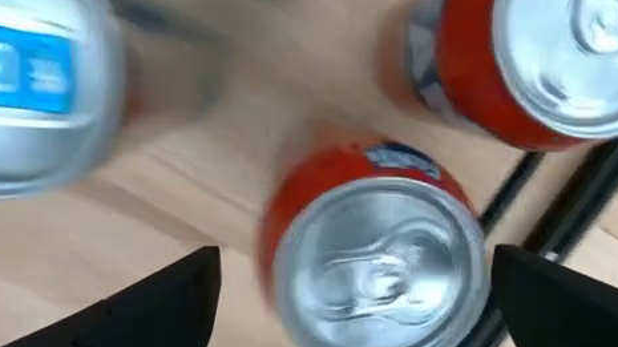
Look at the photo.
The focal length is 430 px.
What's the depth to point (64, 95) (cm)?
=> 8.4 cm
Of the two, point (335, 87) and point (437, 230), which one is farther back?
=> point (335, 87)
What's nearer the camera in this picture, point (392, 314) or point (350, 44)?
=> point (392, 314)
